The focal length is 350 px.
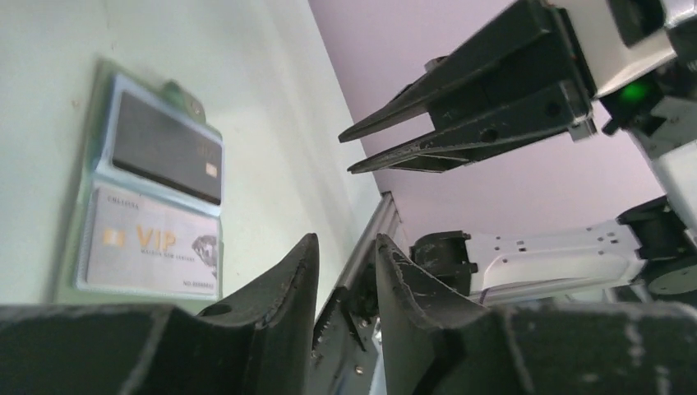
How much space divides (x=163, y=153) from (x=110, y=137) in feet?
0.11

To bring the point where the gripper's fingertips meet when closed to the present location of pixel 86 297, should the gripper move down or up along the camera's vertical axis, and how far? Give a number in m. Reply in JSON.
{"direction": "down", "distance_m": 0.031}

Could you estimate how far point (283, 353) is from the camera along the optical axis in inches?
2.74

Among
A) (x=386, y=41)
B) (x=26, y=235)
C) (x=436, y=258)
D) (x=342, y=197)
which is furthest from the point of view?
(x=386, y=41)

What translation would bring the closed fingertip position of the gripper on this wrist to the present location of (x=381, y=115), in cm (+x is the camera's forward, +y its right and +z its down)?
(5.5, 2.0, -6.6)

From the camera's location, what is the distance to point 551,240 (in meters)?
0.44

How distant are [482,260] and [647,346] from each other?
1.435 feet

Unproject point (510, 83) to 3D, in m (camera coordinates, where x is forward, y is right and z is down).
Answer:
(0.189, 0.087, -0.062)

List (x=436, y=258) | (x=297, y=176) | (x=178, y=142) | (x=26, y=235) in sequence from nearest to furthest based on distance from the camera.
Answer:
(x=26, y=235) → (x=178, y=142) → (x=297, y=176) → (x=436, y=258)

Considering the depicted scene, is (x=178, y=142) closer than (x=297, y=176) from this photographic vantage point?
Yes

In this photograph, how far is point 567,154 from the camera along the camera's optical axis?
0.67 m

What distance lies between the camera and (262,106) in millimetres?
389

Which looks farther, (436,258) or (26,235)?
(436,258)

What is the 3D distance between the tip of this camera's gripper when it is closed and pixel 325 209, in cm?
32.0

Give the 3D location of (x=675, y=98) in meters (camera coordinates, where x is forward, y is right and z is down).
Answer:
(0.227, 0.210, -0.065)

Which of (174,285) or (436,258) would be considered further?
(436,258)

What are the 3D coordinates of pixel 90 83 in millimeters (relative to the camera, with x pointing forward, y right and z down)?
(210, -157, -69)

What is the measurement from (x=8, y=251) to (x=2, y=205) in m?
0.02

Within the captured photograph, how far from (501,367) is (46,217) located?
21.4 cm

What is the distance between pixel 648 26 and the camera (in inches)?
6.15

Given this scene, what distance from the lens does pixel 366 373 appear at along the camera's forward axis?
17.31 inches

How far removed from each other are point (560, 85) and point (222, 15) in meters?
0.33

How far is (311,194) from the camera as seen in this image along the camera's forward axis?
442 mm

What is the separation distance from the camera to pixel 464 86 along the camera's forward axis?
19.8cm

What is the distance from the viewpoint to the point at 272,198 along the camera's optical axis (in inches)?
14.16

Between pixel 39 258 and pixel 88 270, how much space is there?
0.02m

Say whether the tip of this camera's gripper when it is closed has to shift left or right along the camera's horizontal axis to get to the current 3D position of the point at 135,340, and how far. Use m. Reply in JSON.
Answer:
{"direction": "left", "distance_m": 0.018}
